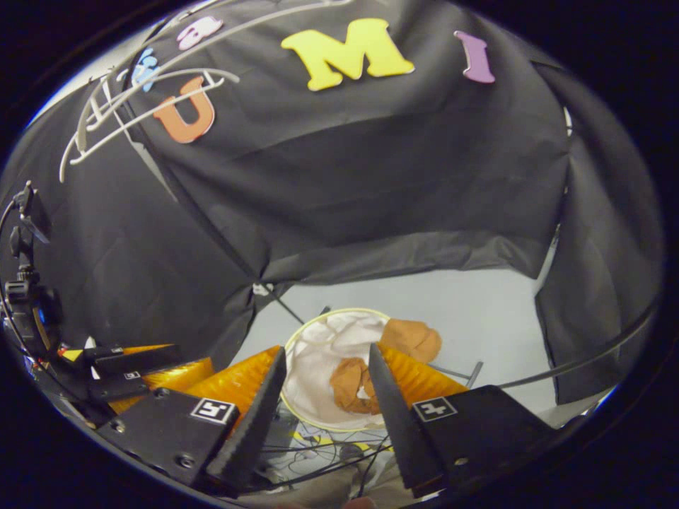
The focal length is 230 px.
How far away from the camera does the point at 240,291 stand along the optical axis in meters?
1.068

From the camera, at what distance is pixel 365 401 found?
51.6cm

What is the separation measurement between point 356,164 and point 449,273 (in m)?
0.681

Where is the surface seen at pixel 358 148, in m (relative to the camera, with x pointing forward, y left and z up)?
(0.677, -0.067, 0.395)

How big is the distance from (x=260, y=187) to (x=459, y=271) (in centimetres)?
95.6

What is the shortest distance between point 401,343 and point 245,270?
2.827 feet

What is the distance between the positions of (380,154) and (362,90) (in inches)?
10.30

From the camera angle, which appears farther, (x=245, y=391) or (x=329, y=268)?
(x=329, y=268)

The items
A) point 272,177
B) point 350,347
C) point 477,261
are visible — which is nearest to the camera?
point 350,347

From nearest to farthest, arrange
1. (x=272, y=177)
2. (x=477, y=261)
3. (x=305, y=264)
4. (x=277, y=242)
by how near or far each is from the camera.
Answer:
(x=272, y=177) < (x=477, y=261) < (x=277, y=242) < (x=305, y=264)

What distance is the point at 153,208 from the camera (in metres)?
0.579

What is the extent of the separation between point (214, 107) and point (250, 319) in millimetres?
1130

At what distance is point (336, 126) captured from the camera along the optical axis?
24.12 inches

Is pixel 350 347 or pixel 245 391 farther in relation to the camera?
pixel 350 347

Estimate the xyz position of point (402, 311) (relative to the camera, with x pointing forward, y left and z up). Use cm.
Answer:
(93.2, -27.4, -27.7)

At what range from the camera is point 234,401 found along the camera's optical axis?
7.7 centimetres

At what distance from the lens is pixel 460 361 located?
0.678 metres

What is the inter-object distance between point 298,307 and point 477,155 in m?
1.126

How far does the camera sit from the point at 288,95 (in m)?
0.522

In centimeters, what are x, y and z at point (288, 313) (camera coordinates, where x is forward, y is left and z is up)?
(112.1, 25.9, -34.7)

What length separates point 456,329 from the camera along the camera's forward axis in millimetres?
780

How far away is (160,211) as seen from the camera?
0.607 meters

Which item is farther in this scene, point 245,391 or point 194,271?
point 194,271
